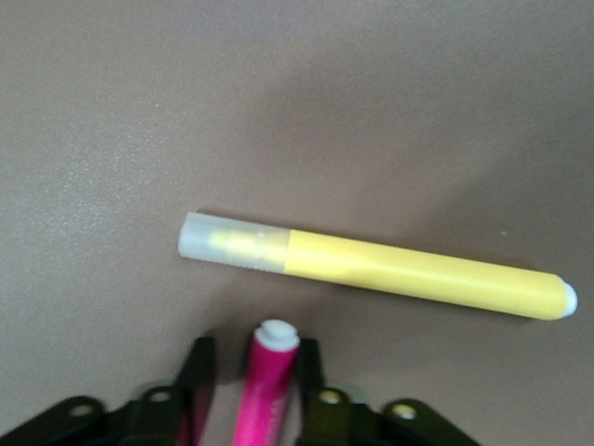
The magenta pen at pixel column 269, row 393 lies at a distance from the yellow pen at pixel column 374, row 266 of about 57 mm.
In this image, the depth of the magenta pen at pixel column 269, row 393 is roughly 151 mm.
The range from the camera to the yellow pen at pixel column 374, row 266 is 147 mm.
